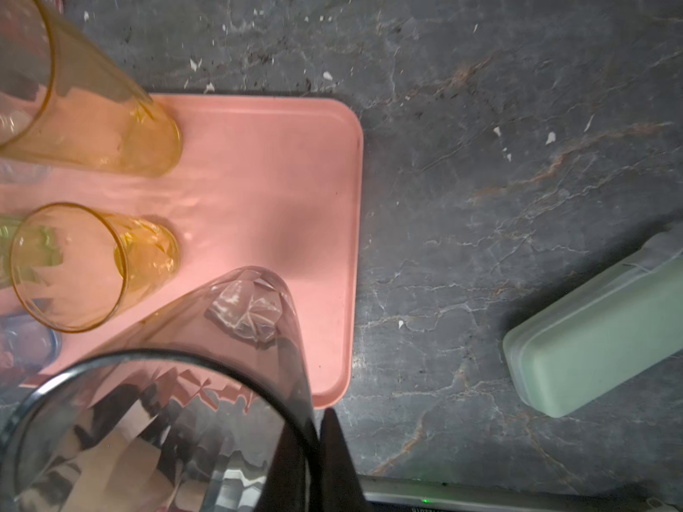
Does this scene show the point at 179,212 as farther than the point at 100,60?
Yes

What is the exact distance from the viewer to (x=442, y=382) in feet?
0.964

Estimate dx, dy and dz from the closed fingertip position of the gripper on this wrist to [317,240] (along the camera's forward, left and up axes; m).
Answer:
(0.179, 0.014, 0.064)

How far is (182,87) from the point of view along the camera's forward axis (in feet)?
0.848

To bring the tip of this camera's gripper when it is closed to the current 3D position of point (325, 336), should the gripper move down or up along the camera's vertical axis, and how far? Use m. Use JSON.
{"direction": "down", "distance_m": 0.023}

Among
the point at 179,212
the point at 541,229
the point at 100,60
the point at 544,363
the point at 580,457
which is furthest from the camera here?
the point at 580,457

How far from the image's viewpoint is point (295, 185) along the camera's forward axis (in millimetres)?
268

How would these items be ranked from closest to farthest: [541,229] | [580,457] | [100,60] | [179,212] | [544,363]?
[100,60]
[544,363]
[179,212]
[541,229]
[580,457]

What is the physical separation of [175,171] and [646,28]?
43.1 centimetres

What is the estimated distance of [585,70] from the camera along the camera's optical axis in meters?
0.275

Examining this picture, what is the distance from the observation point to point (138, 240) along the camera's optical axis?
0.199 meters

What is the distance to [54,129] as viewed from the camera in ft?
0.434

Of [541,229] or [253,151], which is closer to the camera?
[253,151]

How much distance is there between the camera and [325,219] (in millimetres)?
271

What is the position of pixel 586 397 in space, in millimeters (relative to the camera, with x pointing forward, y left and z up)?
(255, -198, -107)

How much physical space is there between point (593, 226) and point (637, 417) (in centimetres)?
17.8

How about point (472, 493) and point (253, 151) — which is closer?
point (253, 151)

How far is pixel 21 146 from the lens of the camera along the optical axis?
4.95 inches

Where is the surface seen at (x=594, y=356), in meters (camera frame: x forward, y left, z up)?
(0.248, -0.198, -0.074)

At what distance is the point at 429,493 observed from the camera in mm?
299

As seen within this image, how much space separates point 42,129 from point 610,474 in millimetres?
514

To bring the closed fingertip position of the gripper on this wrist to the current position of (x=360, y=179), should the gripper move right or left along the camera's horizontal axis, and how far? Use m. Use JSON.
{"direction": "right", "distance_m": 0.026}

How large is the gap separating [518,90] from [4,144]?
36.2 cm

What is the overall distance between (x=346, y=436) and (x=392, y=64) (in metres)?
0.339

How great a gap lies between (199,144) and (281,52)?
0.358ft

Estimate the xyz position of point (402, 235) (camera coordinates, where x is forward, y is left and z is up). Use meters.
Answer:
(0.280, -0.056, 0.018)

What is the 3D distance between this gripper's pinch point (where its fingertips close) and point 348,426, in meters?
0.230
